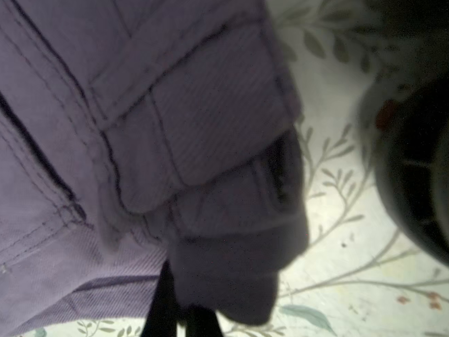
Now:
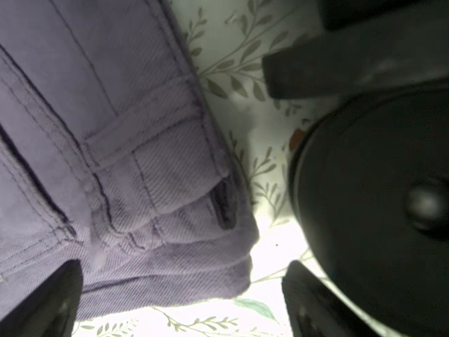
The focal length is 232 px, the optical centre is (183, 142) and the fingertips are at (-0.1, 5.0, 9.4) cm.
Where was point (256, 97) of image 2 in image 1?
[336, 58]
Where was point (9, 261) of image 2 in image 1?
[11, 249]
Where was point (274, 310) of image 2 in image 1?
[332, 320]
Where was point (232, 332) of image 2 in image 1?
out of view
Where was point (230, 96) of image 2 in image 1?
[300, 58]
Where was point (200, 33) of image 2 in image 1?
out of view
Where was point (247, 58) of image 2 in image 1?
[330, 4]
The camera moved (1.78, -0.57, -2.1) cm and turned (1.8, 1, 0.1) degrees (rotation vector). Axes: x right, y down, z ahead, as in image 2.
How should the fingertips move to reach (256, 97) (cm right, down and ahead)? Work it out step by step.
Match in image 1: (336, 58)
Lens distortion: small
With the camera's turn undone = (336, 58) rotated by (-1.8, -1, -0.1) degrees = (329, 67)
Parallax in x = 329 − 256 = 73 px
Pixels from centre = 329 − 183 = 146 px
Depth = (focal length × move right − pixels from centre × move ahead) / parallax = (232 × 1.78 − 146 × (-2.1)) / 73 = (412.96 − (-306.6)) / 73 = 719.56 / 73 = 9.9 cm
Right of the camera = (x − centre x) × depth / focal length = (256 − 183) × 9.9 / 232 = 3.1 cm
Down from the camera = (y − centre y) × depth / focal length = (97 − 142) × 9.9 / 232 = -1.9 cm
Offset = (right, down, depth) − fingertips = (3.1, -1.9, 9.9) − (-0.1, 5.0, 9.4) = (3.2, -6.9, 0.5) cm
Between the fingers? no
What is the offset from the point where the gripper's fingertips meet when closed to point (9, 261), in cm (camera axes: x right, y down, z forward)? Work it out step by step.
Match in image 1: (11, 249)
Lens distortion: small
With the camera's turn undone = (11, 249) rotated by (-1.8, -1, -0.1) degrees = (2, 260)
Parallax in x = 2 − 9 = -7 px, too small to triangulate
Estimated depth ≈ 13.3 cm
Right of the camera ≈ -10.0 cm
Down from the camera ≈ 6.5 cm
Offset = (right, down, depth) − fingertips = (-10.0, 6.5, 13.3) − (-0.1, 5.0, 9.4) = (-9.9, 1.5, 3.9) cm
Between the fingers? no
